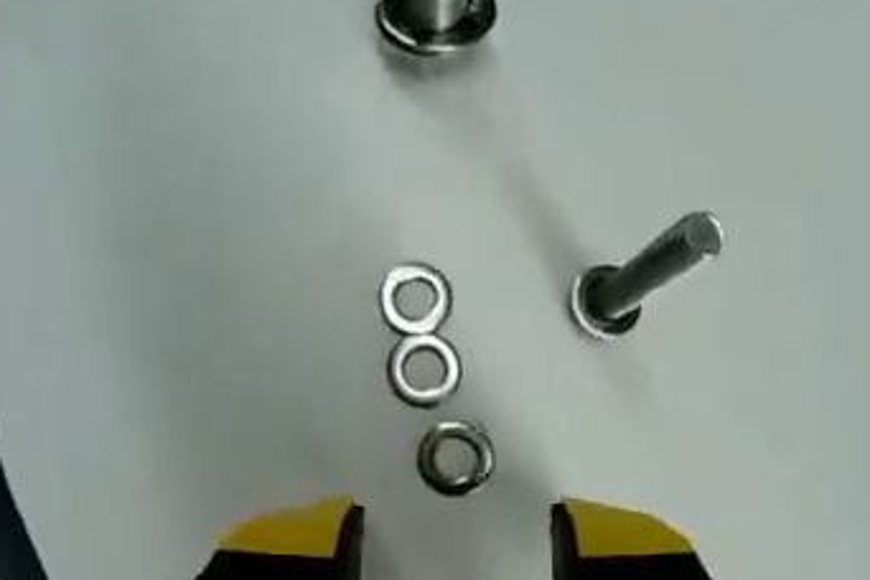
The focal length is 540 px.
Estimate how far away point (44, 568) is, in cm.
11.8
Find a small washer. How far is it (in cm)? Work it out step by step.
Pixel: (413, 344)
Endpoints: (387, 370), (461, 370)
Apparent size = 461 - 387 = 74 px
Physical size: about 1.9 cm
Depth = focal length * physical size / apparent size = 540 * 1.9 / 74 = 13.9 cm
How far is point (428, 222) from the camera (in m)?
0.151
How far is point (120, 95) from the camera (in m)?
0.161
